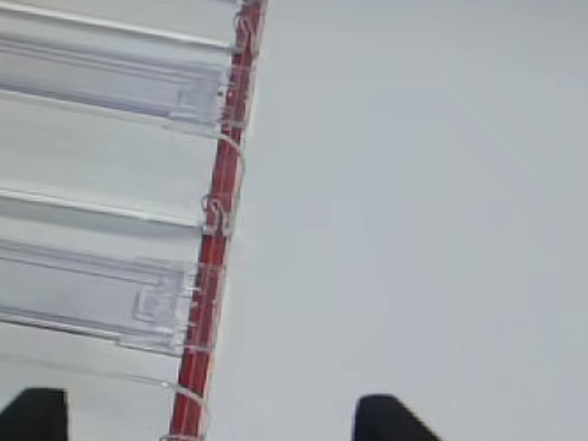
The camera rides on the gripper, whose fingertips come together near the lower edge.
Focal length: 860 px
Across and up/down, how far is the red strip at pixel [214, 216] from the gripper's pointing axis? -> left 1 millimetre, down 49 millimetres
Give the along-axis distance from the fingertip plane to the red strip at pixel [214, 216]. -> ~240 millimetres
